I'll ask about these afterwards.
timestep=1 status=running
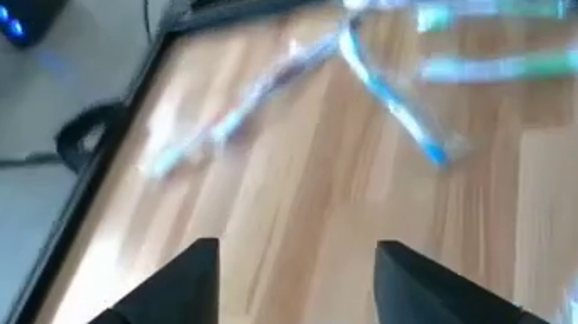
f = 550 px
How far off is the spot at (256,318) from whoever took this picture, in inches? 16.3
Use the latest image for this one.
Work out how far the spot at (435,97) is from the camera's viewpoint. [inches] 18.4
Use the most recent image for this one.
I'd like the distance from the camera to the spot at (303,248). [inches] 17.1
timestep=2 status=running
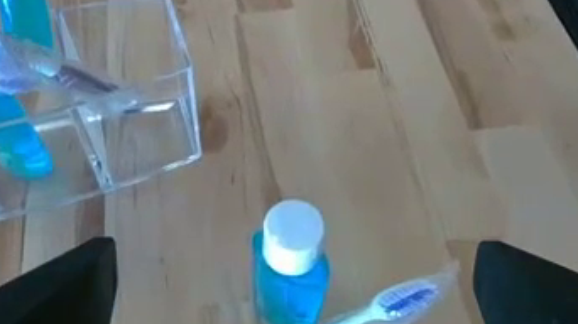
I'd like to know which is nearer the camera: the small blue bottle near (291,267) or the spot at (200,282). small blue bottle near (291,267)
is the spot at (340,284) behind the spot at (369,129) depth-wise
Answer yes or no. No.
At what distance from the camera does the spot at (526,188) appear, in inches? 13.1
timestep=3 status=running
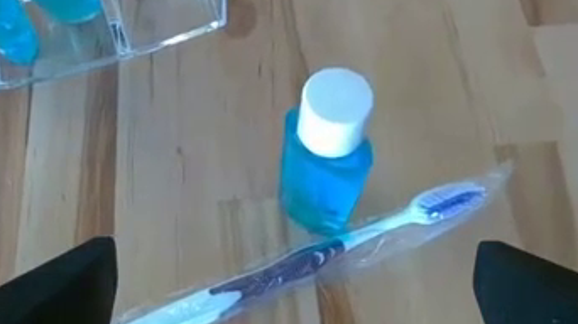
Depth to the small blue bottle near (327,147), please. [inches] 7.4
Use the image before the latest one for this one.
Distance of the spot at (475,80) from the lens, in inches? 14.8
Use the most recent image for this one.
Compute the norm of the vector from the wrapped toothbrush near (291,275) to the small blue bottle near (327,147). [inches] 3.1
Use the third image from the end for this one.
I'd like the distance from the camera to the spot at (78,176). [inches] 24.9
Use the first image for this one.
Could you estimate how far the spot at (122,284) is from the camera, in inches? 19.8
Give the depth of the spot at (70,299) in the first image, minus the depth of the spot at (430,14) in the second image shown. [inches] 4.4
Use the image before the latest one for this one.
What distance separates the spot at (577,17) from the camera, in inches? 16.0
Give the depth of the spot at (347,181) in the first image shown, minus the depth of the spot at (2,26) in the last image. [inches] 7.7
